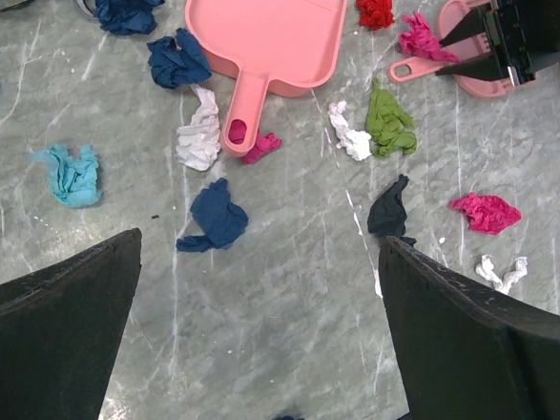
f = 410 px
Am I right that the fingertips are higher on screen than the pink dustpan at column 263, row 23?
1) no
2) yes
1

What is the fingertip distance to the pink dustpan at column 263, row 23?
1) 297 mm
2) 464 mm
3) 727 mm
1

